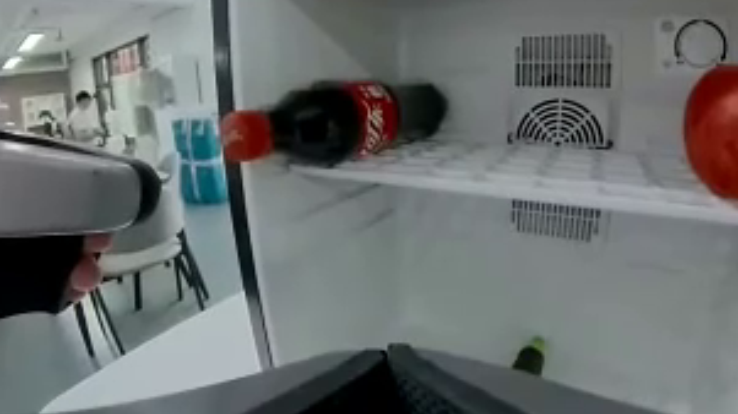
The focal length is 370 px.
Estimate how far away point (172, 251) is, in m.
1.550
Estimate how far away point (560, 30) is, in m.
0.310
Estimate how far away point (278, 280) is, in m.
0.281
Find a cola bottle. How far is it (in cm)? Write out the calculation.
Pixel: (329, 126)
Opposite edges: (335, 82), (335, 165)
Size in pixels = 165 - 82 = 83 px
True size ≈ 5.7 cm
Depth = focal length · true size / size in pixels = 370 · 5.7 / 83 = 25.4 cm
